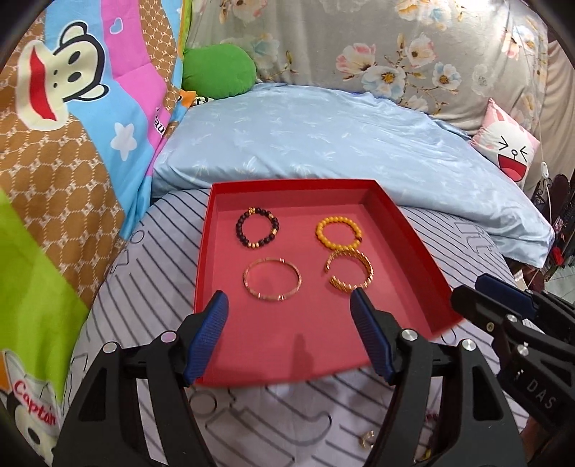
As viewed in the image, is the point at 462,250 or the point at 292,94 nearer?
the point at 462,250

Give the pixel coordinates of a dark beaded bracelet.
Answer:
[257,227]

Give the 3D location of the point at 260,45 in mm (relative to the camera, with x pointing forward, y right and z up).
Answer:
(721, -122, 843)

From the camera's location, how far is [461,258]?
0.274 metres

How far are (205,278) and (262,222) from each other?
124mm

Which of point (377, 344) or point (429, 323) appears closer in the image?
point (377, 344)

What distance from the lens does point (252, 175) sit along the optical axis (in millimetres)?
336

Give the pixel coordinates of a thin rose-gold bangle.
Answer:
(272, 280)

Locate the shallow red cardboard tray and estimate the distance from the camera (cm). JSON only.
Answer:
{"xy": [410, 233], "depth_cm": 24.3}

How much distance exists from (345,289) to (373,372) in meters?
0.095

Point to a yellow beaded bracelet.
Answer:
(338, 230)

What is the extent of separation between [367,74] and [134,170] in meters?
1.032

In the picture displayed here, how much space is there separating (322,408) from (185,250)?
0.233m

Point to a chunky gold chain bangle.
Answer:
[349,271]

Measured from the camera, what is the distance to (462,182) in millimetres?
409

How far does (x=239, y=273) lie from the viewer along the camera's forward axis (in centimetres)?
23.9

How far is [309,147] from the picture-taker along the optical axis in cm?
40.7

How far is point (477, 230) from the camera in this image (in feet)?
1.102

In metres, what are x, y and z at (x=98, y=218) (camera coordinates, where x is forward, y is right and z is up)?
(0.205, -0.240, 0.019)

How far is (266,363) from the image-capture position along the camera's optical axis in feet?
0.567

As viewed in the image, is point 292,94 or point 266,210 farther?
point 292,94

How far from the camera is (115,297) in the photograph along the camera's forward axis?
7.60 inches
